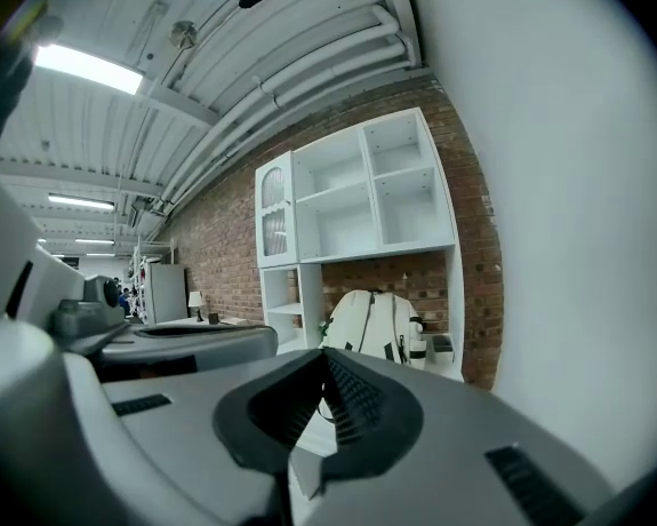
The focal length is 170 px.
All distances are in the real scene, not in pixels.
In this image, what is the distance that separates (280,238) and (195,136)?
1986 millimetres

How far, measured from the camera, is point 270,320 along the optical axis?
0.965 metres

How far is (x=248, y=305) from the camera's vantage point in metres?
1.504

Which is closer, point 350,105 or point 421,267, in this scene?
point 421,267

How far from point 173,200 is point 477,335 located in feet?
12.294

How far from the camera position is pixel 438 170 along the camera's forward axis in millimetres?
570

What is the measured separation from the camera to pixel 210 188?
1939 mm

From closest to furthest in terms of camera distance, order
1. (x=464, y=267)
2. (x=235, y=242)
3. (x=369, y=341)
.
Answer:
(x=369, y=341)
(x=464, y=267)
(x=235, y=242)

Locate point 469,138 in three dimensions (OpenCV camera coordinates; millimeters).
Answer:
(823, -730, 722)

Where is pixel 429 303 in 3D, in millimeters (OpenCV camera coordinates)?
(543, 218, 847)

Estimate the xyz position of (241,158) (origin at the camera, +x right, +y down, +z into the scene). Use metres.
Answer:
(-0.961, -1.166, 1.641)

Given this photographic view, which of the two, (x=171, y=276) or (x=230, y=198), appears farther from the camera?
(x=171, y=276)

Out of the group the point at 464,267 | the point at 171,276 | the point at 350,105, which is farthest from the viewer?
the point at 171,276

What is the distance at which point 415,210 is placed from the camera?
0.827m

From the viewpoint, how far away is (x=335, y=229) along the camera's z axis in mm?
1029

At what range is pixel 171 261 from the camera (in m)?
2.394

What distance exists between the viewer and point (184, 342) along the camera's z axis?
0.065m

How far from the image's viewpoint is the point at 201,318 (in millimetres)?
1732

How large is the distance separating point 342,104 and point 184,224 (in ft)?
9.269

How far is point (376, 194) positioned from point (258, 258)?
721 mm

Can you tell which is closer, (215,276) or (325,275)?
(325,275)

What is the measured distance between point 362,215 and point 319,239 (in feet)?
0.983

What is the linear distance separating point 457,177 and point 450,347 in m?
0.871
